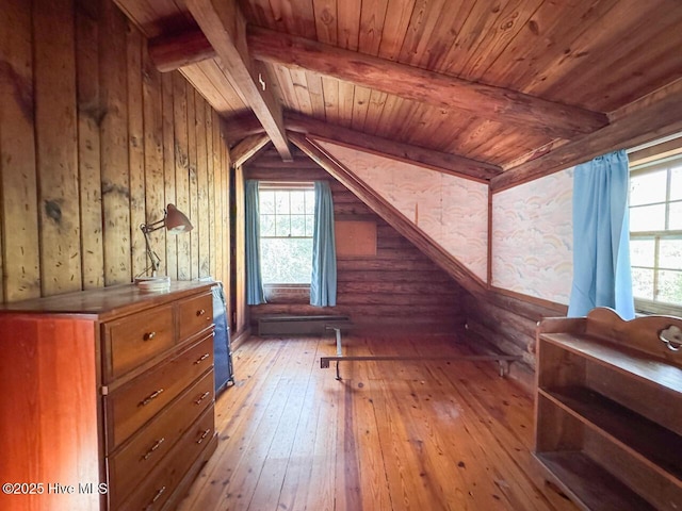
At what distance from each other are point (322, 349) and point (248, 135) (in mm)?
2709

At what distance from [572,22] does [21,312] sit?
2.33 m

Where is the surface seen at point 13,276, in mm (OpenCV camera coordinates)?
(-1217, 77, 1002)

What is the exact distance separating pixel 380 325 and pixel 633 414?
2.85m

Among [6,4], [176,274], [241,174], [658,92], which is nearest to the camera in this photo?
[6,4]

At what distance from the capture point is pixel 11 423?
855 millimetres

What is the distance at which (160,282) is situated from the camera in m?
1.26

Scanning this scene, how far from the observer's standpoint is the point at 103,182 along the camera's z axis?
142cm

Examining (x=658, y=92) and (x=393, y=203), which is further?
(x=393, y=203)

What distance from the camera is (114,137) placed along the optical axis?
1.48 meters

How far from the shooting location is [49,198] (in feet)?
3.74

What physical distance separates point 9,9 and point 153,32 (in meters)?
0.87

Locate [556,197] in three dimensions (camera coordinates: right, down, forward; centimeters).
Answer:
(161, -43, 201)

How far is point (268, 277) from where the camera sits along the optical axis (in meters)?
3.99

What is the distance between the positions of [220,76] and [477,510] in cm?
323

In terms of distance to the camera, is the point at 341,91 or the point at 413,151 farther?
the point at 413,151

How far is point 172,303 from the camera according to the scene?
47.8 inches

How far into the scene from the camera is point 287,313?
157 inches

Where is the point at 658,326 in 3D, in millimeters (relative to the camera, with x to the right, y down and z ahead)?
(1359, 304, 1156)

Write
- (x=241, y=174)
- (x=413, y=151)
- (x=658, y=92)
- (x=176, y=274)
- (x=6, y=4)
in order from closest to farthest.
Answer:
(x=6, y=4)
(x=658, y=92)
(x=176, y=274)
(x=413, y=151)
(x=241, y=174)

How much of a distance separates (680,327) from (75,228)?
2.63 metres

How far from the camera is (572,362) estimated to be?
1.52m
